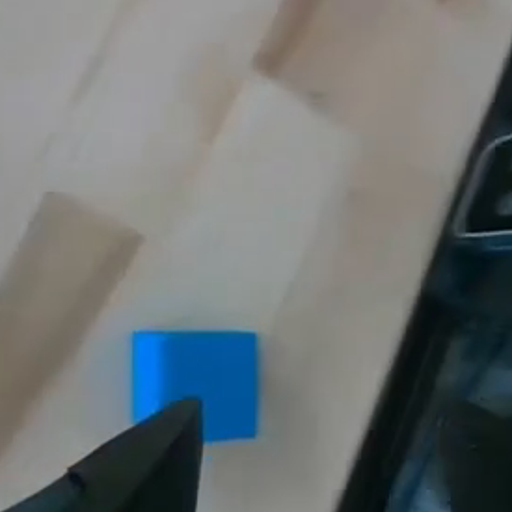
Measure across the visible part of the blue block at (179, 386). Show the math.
Real size ≈ 3.6 cm
Endpoints: (133, 386), (257, 386)
Size in pixels = 257 − 133 = 124 px
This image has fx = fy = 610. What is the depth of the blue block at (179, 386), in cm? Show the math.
Depth = focal length × real size / size in pixels = 610 × 3.6 / 124 = 17.7 cm
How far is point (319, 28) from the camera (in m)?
0.210
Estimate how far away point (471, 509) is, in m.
0.092
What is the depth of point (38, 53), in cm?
17.3
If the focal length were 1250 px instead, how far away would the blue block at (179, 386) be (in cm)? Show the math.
Depth = focal length × real size / size in pixels = 1250 × 3.6 / 124 = 36.3 cm
